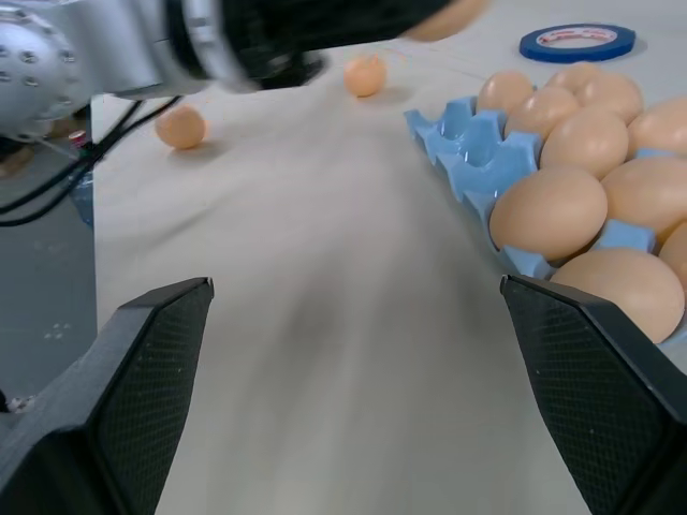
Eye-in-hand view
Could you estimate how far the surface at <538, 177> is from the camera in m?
Maybe 0.204 m.
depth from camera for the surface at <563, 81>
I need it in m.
I'd estimate 0.303 m.
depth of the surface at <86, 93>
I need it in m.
About 0.231 m.
